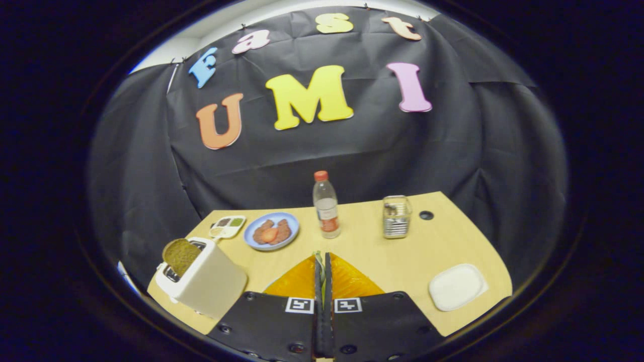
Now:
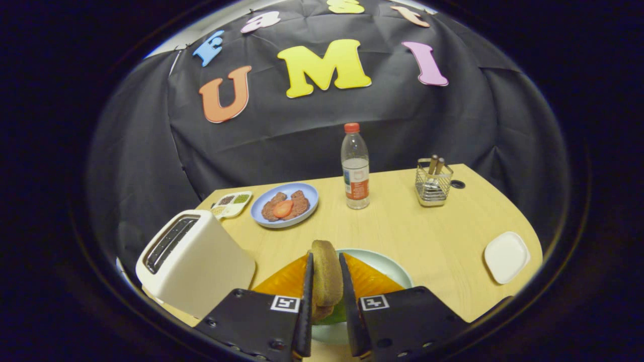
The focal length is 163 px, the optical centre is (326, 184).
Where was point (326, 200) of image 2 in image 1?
[306, 228]
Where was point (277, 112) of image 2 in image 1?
[267, 142]
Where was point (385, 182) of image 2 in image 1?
[358, 213]
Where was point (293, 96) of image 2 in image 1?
[280, 129]
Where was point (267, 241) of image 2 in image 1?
[256, 260]
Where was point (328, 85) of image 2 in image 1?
[312, 117]
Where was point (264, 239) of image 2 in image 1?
[254, 258]
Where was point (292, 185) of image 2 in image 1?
[278, 214]
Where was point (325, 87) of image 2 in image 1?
[309, 120]
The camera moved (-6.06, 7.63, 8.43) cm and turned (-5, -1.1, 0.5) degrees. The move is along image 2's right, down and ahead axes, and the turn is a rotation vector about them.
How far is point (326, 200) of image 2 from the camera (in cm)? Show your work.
Match in image 1: (306, 228)
Lens distortion: too large to triangulate
Depth ≈ 47.6 cm
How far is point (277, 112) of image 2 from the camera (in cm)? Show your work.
Match in image 1: (267, 142)
Lens distortion: too large to triangulate
Depth ≈ 61.5 cm
